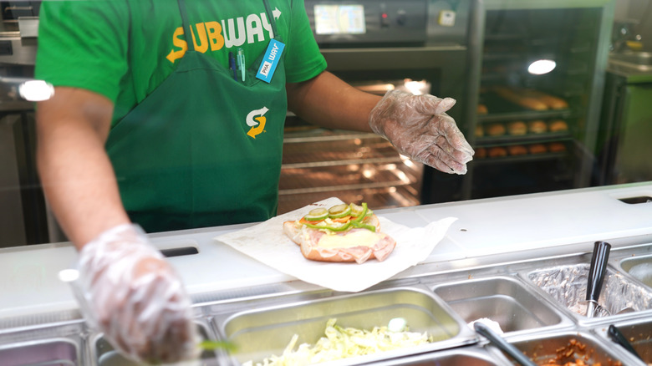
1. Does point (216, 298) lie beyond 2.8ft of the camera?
yes
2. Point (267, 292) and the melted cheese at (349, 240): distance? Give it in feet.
Best guess: 0.5ft.
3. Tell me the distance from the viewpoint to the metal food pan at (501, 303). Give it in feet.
4.5ft.
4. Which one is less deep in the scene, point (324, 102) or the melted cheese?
Pretty sure it's the melted cheese.
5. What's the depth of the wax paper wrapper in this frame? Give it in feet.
About 4.4ft.
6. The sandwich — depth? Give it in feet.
I'd estimate 4.6ft.
